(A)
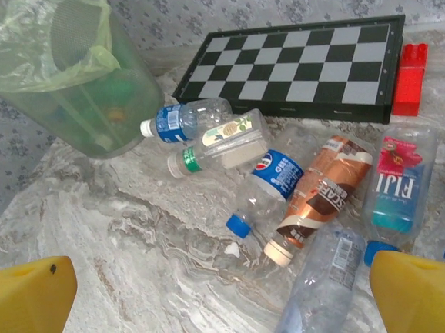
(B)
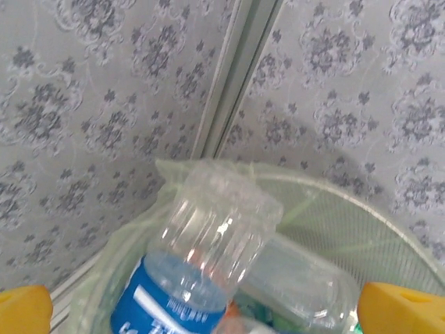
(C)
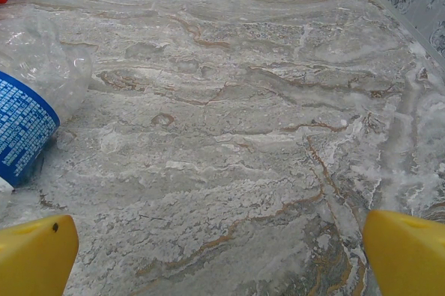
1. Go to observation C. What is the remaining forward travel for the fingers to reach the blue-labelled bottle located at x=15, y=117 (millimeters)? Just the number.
57
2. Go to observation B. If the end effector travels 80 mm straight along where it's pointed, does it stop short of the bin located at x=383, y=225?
Yes.
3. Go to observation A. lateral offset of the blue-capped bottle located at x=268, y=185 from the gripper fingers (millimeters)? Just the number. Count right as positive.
60
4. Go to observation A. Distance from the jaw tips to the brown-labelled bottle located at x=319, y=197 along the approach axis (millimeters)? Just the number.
211
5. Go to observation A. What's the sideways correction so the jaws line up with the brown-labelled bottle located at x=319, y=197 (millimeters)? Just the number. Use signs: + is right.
110
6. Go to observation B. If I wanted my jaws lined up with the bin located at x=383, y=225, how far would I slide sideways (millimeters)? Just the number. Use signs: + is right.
140
